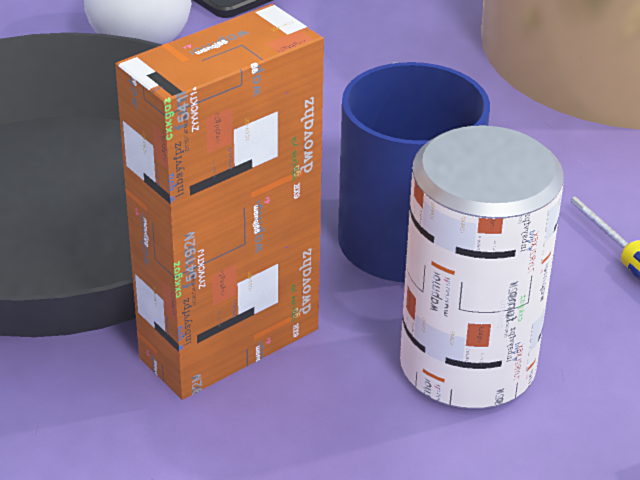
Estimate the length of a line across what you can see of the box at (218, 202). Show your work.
True size: about 9.0 cm
Edge pixels: (127, 210), (320, 194)
Size in pixels = sqrt((320 - 127)^2 + (210 - 194)^2) = 194 px
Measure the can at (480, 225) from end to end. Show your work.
True size: about 13.2 cm
Edge pixels: (455, 406), (494, 126)
Size in pixels = sqrt((494 - 455)^2 + (406 - 126)^2) = 283 px
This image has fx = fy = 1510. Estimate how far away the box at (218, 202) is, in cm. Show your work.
Depth = focal length * true size / size in pixels = 1510 * 9.0 / 194 = 70.1 cm
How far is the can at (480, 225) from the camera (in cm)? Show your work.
Depth = focal length * true size / size in pixels = 1510 * 13.2 / 283 = 70.4 cm
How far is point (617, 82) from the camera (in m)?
0.879
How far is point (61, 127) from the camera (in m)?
0.882
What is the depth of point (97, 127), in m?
0.883
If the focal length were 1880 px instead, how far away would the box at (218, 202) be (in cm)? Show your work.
Depth = focal length * true size / size in pixels = 1880 * 9.0 / 194 = 87.2 cm
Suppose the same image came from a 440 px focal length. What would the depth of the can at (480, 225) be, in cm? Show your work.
Depth = focal length * true size / size in pixels = 440 * 13.2 / 283 = 20.5 cm
